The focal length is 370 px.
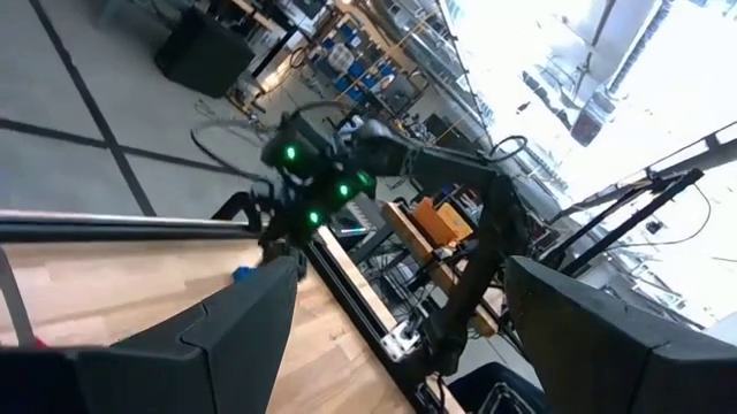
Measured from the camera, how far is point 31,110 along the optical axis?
174.3 cm

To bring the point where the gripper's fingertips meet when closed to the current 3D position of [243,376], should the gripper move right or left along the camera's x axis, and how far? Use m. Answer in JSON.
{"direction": "left", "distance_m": 0.035}

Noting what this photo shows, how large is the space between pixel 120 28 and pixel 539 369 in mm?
4028

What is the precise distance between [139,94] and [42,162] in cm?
118.3

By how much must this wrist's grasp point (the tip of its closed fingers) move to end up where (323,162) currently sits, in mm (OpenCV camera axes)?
(-70, -78, 355)

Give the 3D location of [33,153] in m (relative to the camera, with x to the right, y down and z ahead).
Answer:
(-1.435, -0.241, 1.573)

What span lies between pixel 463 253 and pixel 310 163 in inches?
60.09

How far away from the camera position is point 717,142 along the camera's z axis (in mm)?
2151

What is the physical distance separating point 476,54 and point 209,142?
332.2 centimetres

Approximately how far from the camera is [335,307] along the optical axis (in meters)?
0.75

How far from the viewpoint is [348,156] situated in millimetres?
463

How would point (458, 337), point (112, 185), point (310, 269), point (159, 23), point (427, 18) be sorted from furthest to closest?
1. point (427, 18)
2. point (159, 23)
3. point (112, 185)
4. point (310, 269)
5. point (458, 337)

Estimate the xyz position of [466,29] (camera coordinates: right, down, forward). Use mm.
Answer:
(1149, -2165, 4438)

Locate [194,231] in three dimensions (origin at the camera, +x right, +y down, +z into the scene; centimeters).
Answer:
(-26.7, 3.3, 56.1)

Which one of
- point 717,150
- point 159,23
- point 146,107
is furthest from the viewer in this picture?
point 159,23

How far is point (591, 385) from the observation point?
0.234ft

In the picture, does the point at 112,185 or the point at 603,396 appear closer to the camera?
the point at 603,396

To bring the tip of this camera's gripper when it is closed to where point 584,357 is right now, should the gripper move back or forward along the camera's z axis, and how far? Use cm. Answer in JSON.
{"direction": "back", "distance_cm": 3.6}

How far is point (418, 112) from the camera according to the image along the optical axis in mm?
4646

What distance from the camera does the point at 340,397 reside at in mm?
570

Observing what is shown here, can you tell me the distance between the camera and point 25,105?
1.74 meters

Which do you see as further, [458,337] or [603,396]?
[458,337]

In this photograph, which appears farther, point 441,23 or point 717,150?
point 441,23

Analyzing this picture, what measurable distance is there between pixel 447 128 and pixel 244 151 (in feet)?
8.41

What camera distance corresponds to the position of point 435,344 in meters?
0.67

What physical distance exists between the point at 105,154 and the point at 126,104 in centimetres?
64.3

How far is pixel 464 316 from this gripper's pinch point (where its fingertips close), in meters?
0.59
